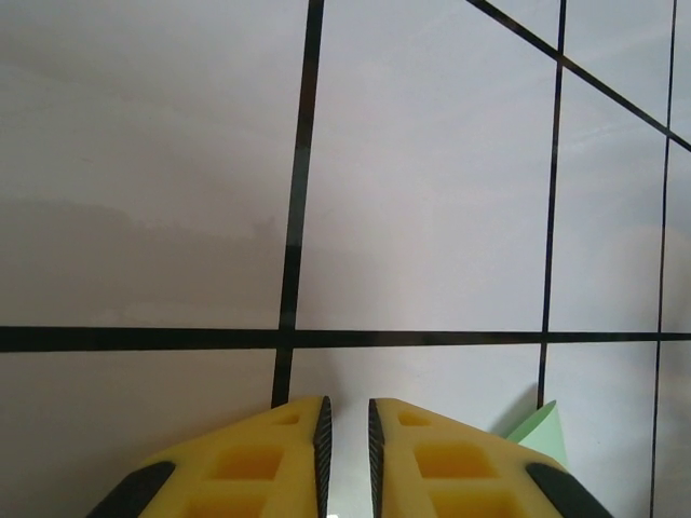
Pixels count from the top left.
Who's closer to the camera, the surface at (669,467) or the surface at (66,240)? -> surface at (66,240)
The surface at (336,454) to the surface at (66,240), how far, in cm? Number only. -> 7.2
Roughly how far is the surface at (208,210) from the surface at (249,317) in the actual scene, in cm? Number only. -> 2.3
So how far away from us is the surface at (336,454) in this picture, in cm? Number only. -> 9.9
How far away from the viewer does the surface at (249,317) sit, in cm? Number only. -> 8.7
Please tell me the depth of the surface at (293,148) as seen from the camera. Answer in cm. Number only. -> 9.2
